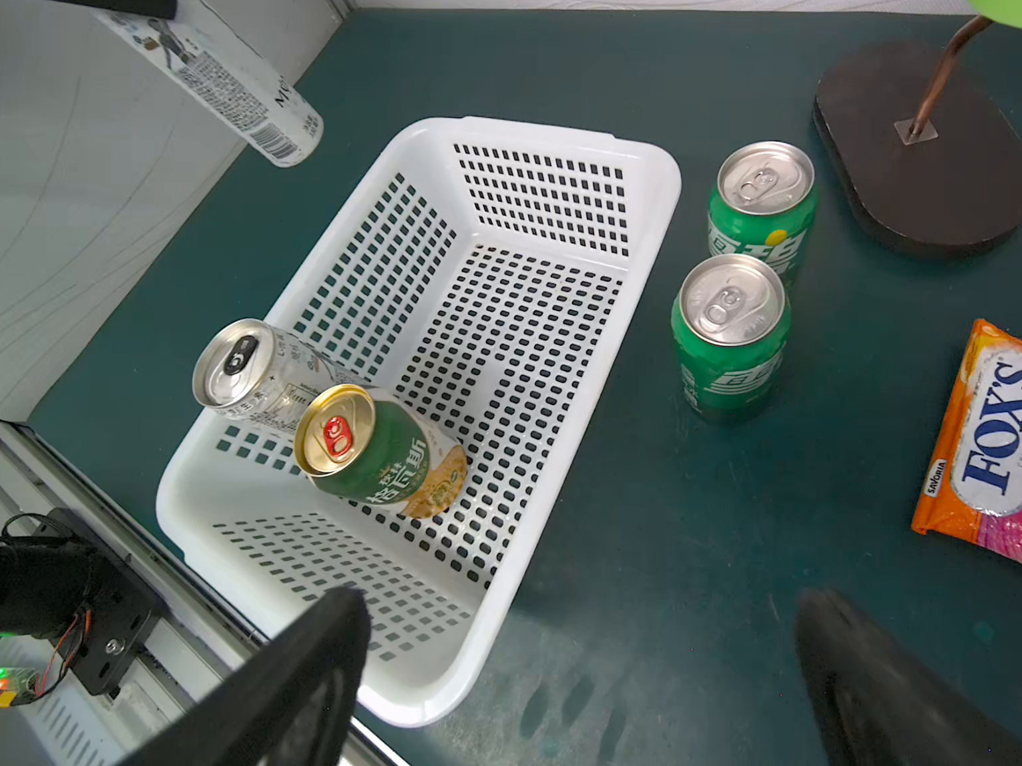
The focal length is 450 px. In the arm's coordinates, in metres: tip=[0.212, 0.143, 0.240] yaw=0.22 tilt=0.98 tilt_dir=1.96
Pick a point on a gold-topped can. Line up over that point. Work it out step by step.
Gold-topped can: at (374, 454)
Where the gripper would land: (657, 624)
Error right in the image ~ -0.150 m
Error up in the image ~ 0.081 m
Image right, in the arm's axes = (cos(yaw), sin(yaw)) = (cos(0.22), sin(0.22)) = (0.976, 0.218)
Image up, in the arm's axes = (-sin(yaw), cos(yaw)) = (-0.218, 0.976)
Move = error right * image right + error up * image up = -0.150 * (0.976, 0.218) + 0.081 * (-0.218, 0.976) = (-0.164, 0.046) m
Target = tip + move = (0.212, 0.143) + (-0.164, 0.046) = (0.048, 0.189) m
Length of the move = sqrt((-0.164)**2 + 0.046**2) = 0.170 m
Lined up before the move (within 0.02 m)? 0.170 >= 0.02, so no
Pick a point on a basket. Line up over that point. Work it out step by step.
Basket: at (468, 284)
Where the gripper would land: (657, 624)
Error right in the image ~ -0.163 m
Error up in the image ~ 0.276 m
Image right, in the arm's axes = (cos(yaw), sin(yaw)) = (cos(0.22), sin(0.22)) = (0.976, 0.218)
Image up, in the arm's axes = (-sin(yaw), cos(yaw)) = (-0.218, 0.976)
Move = error right * image right + error up * image up = -0.163 * (0.976, 0.218) + 0.276 * (-0.218, 0.976) = (-0.219, 0.234) m
Target = tip + move = (0.212, 0.143) + (-0.219, 0.234) = (-0.007, 0.377) m
Length of the move = sqrt((-0.219)**2 + 0.234**2) = 0.320 m
Lined up before the move (within 0.02 m)? 0.320 >= 0.02, so no
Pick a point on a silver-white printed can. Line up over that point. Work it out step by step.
Silver-white printed can: at (263, 373)
Where the gripper would land: (657, 624)
Error right in the image ~ -0.205 m
Error up in the image ~ 0.116 m
Image right, in the arm's axes = (cos(yaw), sin(yaw)) = (cos(0.22), sin(0.22)) = (0.976, 0.218)
Image up, in the arm's axes = (-sin(yaw), cos(yaw)) = (-0.218, 0.976)
Move = error right * image right + error up * image up = -0.205 * (0.976, 0.218) + 0.116 * (-0.218, 0.976) = (-0.225, 0.069) m
Target = tip + move = (0.212, 0.143) + (-0.225, 0.069) = (-0.013, 0.212) m
Length of the move = sqrt((-0.225)**2 + 0.069**2) = 0.235 m
Lined up before the move (within 0.02 m)? 0.235 >= 0.02, so no
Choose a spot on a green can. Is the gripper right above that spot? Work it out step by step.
Green can: at (730, 312)
Where the gripper would land: (657, 624)
Error right in the image ~ 0.061 m
Error up in the image ~ 0.143 m
Image right, in the arm's axes = (cos(yaw), sin(yaw)) = (cos(0.22), sin(0.22)) = (0.976, 0.218)
Image up, in the arm's axes = (-sin(yaw), cos(yaw)) = (-0.218, 0.976)
Move = error right * image right + error up * image up = 0.061 * (0.976, 0.218) + 0.143 * (-0.218, 0.976) = (0.028, 0.153) m
Target = tip + move = (0.212, 0.143) + (0.028, 0.153) = (0.240, 0.296) m
Length of the move = sqrt(0.028**2 + 0.153**2) = 0.156 m
Lined up (within 0.02 m)? 0.156 >= 0.02, so no
